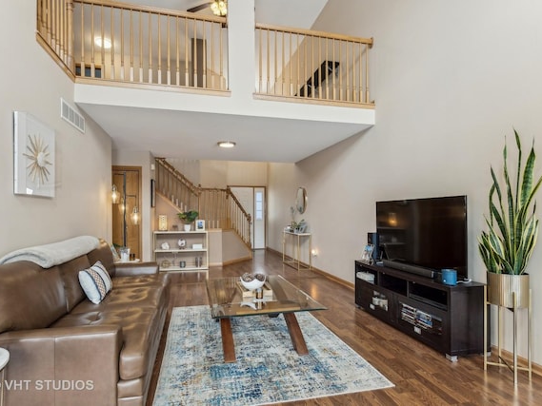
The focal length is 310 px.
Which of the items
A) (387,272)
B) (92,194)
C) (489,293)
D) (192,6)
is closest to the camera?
(489,293)

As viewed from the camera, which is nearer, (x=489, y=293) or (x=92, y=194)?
(x=489, y=293)

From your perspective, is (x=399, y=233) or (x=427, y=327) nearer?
(x=427, y=327)

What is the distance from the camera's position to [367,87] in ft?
14.6

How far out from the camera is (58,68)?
2.91 m

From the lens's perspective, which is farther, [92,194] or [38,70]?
[92,194]

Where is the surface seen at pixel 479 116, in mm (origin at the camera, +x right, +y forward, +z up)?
(1865, 2784, 777)

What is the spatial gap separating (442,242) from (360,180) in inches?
76.4

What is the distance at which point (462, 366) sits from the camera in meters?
2.44

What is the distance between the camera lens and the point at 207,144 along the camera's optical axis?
5.20m

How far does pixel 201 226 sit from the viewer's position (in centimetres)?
664

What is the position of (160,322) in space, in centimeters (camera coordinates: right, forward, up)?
(-100, 274, -109)

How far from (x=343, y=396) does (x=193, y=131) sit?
12.1ft

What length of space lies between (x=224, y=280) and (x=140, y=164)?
3.51 metres

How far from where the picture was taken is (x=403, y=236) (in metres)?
3.38

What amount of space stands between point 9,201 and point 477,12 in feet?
13.7

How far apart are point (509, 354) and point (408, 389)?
3.56 ft

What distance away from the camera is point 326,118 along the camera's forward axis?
400 centimetres

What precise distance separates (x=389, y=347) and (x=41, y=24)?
430 cm

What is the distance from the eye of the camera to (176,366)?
2379mm

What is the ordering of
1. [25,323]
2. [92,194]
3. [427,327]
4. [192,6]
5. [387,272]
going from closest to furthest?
[25,323] → [427,327] → [387,272] → [92,194] → [192,6]

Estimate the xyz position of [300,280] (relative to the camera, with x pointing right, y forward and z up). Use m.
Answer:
(0.53, 5.49, -1.38)

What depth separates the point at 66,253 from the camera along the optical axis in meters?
2.49
